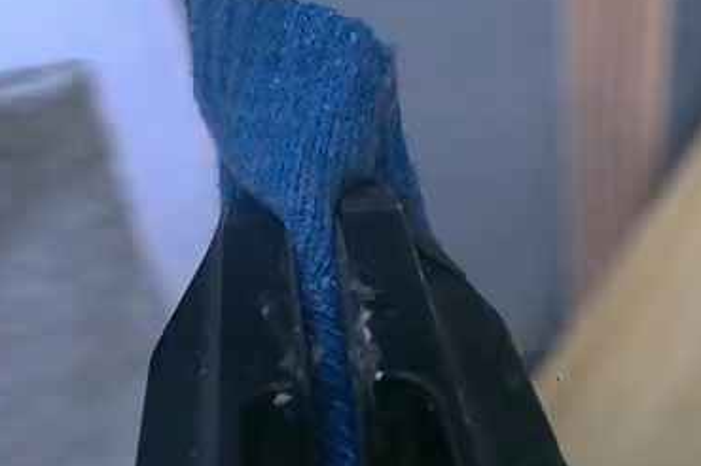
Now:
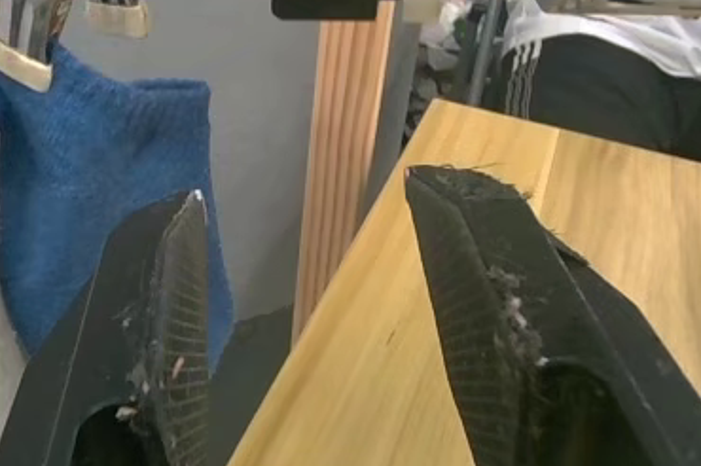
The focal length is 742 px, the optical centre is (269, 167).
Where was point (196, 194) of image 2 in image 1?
moved
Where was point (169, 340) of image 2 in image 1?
on the gripper
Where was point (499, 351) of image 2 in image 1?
on the gripper
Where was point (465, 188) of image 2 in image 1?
on the gripper
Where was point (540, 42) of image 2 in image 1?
out of view
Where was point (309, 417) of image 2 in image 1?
out of view
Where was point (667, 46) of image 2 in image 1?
out of view
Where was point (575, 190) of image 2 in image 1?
out of view
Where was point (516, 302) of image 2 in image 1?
on the gripper
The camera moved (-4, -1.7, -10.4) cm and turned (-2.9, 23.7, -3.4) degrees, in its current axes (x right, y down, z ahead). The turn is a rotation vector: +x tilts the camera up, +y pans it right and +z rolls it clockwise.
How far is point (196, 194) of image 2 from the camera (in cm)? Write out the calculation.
Match in image 1: it moved, so can't triangulate
Depth by eye ≈ 11.0 cm
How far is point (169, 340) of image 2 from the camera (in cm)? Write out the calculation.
Match in image 1: it moves with the camera, so can't triangulate
Depth by eye ≈ 7.3 cm
